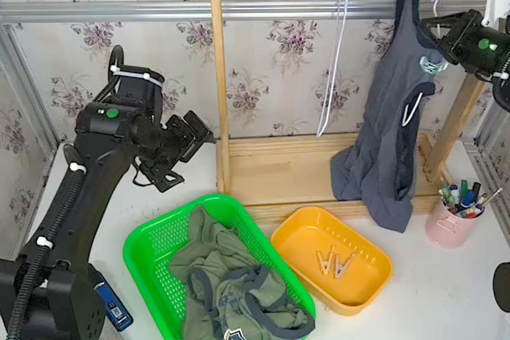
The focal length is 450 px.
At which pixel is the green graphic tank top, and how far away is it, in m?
(230, 299), 0.835 m
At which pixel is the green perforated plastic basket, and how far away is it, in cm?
(150, 252), 98.1 cm
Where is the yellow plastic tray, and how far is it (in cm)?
(334, 264), 97.9 cm
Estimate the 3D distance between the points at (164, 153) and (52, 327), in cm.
30.5
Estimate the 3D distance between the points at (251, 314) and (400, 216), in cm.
40.0
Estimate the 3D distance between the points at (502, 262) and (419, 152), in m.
0.659
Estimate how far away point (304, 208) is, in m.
1.021
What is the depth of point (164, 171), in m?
0.753
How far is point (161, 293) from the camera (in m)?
0.946
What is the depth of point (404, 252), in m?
1.029
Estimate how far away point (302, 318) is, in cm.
79.9
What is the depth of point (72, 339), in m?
0.503
